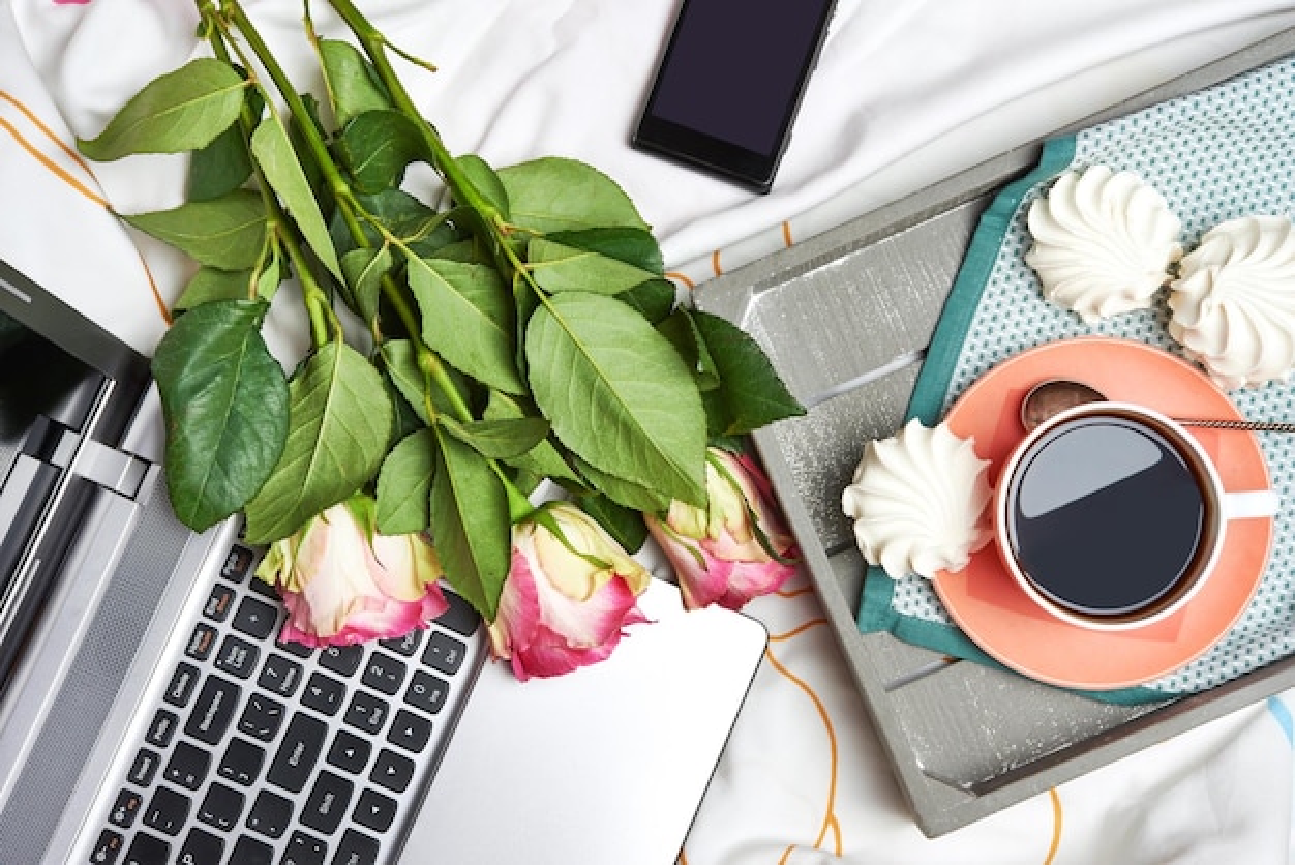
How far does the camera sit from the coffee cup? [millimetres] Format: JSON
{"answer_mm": 852}
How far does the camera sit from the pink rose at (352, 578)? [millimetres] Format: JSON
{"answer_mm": 834}
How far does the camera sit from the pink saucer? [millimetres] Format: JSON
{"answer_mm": 882}
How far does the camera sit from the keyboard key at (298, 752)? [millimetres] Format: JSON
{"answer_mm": 902}
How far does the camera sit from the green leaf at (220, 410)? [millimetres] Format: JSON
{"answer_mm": 790}
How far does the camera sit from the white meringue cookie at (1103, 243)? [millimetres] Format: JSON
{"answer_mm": 871}
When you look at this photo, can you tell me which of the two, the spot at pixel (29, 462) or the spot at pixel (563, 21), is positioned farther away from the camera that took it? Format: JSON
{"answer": "spot at pixel (563, 21)"}
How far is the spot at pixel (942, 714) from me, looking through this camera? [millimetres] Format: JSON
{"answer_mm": 905}
